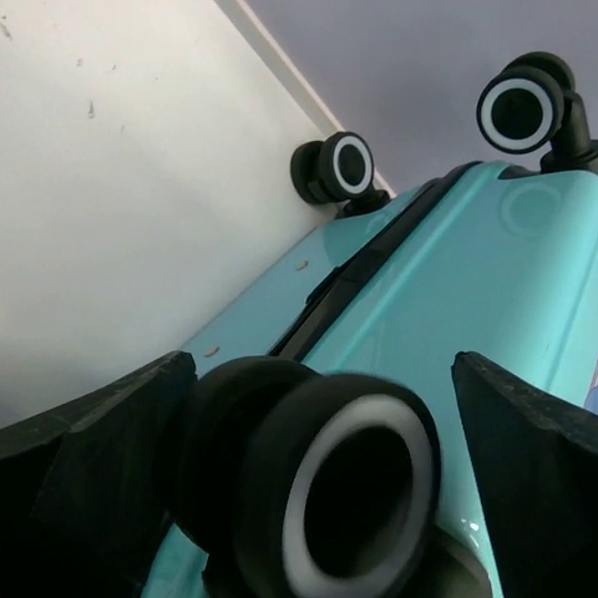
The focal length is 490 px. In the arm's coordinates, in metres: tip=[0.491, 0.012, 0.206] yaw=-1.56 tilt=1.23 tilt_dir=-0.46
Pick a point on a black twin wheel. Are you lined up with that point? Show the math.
Black twin wheel: at (285, 466)
Where the gripper would land if lowered straight down: (61, 360)
Gap right in the image ≈ -0.039 m (as if seen from straight overhead; perspective puts the point's pixel right of the landing spot)
Gap up in the image ≈ -0.023 m
Image right, in the arm's axes = (cos(yaw), sin(yaw)) = (cos(-1.56), sin(-1.56)) = (0.011, -1.000)
Image up, in the arm's axes = (-sin(yaw), cos(yaw)) = (1.000, 0.011)
Move = gap right · image right + gap up · image up = -0.039 · (0.011, -1.000) + (-0.023) · (1.000, 0.011) = (-0.023, 0.039) m
Target = tip + move = (0.491, 0.012) + (-0.023, 0.039) = (0.468, 0.051) m
Length of the move = √((-0.023)² + 0.039²) = 0.045 m
Lined up (within 0.02 m)? 0.045 ≥ 0.02, so no
